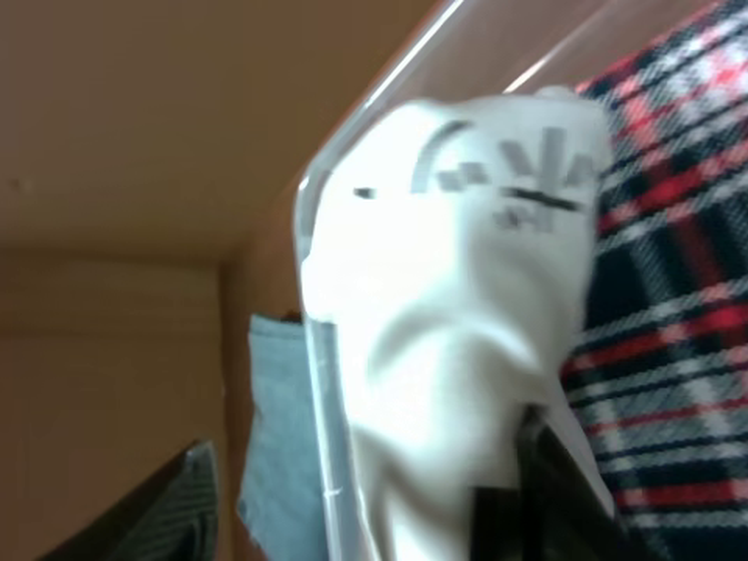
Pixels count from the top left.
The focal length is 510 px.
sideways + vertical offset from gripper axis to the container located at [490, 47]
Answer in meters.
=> right: 0.080 m / up: 0.072 m
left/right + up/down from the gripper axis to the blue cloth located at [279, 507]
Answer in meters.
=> left: 0.075 m / down: 0.295 m
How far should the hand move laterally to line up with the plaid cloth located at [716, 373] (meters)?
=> right: 0.085 m
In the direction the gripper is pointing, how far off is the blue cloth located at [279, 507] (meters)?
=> 0.247 m
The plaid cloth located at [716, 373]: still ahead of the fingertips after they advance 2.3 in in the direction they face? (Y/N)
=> N
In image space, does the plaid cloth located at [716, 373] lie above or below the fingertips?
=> above
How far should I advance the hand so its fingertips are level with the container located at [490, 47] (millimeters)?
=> 286 mm
